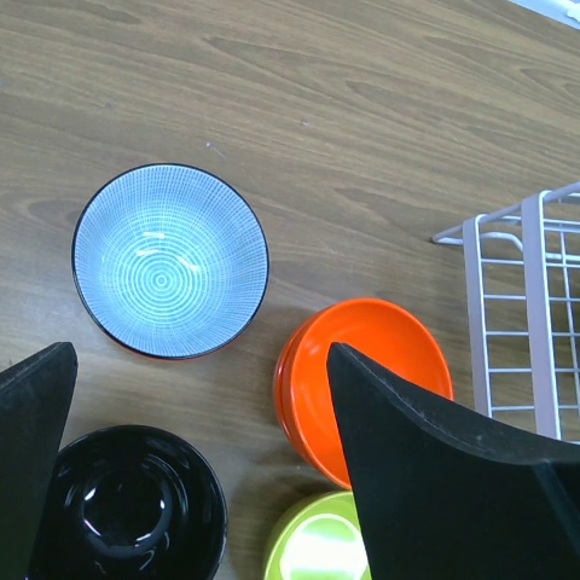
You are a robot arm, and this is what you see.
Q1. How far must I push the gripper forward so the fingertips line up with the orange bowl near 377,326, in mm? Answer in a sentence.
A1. Projected onto the approach axis, the distance from the fingertips to the orange bowl near 377,326 comes to 96 millimeters.

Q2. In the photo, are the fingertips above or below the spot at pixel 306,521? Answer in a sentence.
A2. The fingertips appear above the spot at pixel 306,521 in the photo.

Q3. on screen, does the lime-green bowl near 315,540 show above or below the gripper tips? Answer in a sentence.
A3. The lime-green bowl near 315,540 appears below the gripper tips in the picture.

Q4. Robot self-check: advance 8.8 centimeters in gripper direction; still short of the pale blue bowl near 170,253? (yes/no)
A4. yes

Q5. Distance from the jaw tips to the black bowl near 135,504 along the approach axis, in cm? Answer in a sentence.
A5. The gripper's remaining advance to be level with the black bowl near 135,504 is 0.9 centimeters.

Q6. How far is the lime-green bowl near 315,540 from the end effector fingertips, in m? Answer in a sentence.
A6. From the end effector fingertips to the lime-green bowl near 315,540 it is 0.243 meters.

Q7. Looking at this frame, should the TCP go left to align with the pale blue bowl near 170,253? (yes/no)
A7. yes

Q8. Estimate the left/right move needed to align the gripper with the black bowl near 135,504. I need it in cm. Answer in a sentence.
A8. The off-center distance of the black bowl near 135,504 from the gripper centerline is 4.7 centimeters to the left.

